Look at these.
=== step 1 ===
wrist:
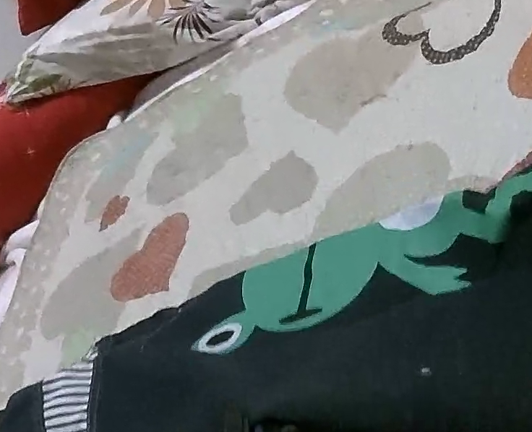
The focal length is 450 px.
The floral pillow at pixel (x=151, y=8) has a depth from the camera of 23 inches.
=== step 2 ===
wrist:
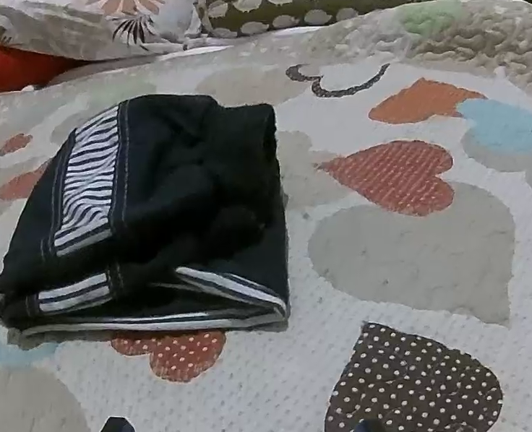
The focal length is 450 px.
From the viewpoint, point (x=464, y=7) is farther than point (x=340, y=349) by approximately 11 inches.
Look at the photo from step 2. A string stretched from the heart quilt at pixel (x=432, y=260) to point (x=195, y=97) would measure 6 inches.
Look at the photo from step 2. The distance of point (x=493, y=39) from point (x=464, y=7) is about 2 inches.
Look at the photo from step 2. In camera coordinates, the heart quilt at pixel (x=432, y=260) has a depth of 9 inches.
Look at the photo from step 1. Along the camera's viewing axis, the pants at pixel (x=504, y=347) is 4 inches out.
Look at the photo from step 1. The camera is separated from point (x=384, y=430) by 5 inches.
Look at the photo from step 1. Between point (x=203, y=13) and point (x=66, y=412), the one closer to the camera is point (x=66, y=412).
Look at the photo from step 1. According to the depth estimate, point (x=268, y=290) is 9 inches from the camera.
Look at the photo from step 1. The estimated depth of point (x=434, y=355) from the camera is 5 inches.
